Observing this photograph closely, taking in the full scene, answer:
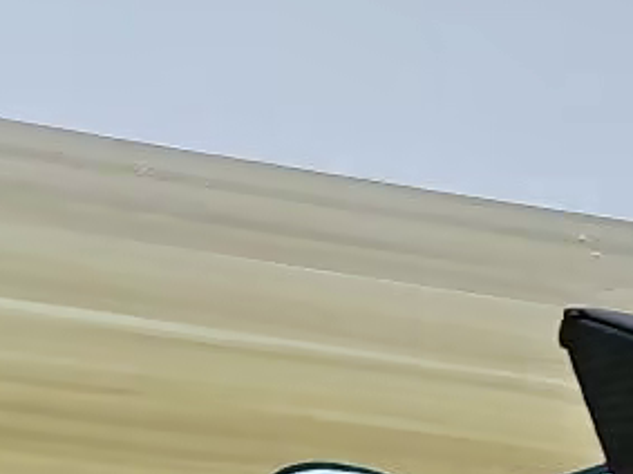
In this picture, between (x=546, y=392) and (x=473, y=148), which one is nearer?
(x=546, y=392)

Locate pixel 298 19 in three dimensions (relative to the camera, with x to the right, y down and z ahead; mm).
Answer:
(-15, -172, 539)

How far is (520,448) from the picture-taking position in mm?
273

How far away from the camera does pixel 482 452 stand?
265 mm

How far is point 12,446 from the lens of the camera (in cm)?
21.5

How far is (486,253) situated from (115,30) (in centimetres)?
33.1

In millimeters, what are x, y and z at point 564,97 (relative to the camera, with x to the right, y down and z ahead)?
(206, -116, 582)

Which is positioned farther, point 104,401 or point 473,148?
point 473,148

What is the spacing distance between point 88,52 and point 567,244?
1.333 feet

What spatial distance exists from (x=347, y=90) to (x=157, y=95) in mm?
156

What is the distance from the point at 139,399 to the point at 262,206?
0.805 feet

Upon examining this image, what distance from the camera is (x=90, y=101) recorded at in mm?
550

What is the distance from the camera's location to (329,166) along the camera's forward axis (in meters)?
0.587

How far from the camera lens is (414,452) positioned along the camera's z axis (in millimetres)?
257

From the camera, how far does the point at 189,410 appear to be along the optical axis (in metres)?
0.256

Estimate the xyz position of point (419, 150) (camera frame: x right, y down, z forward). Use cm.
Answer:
(8.8, -7.4, 59.1)

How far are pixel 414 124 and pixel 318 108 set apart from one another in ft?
0.273

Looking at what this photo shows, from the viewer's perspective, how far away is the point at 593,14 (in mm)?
558

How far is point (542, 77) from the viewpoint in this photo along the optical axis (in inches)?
22.60

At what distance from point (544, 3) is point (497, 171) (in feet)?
0.453

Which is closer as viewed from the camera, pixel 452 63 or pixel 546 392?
pixel 546 392
